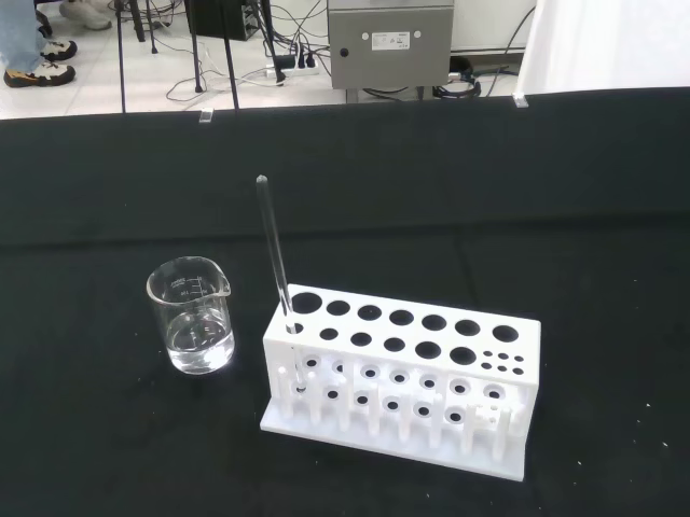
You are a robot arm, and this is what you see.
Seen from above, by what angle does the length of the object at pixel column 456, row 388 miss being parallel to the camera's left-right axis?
15°
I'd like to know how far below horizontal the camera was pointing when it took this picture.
40°
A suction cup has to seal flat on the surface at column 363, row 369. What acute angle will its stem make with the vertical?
84°
